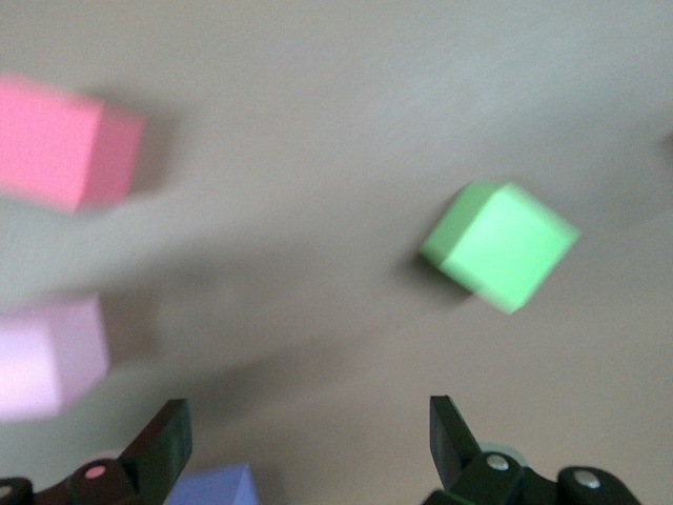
Input: Which of the green block at [498, 242] and the purple block at [227, 484] is the more distant one from the gripper's fingertips?
Output: the purple block
Input: For the pink block at [55, 358] to end up at the purple block at [227, 484], does it shift right or left?
Output: right
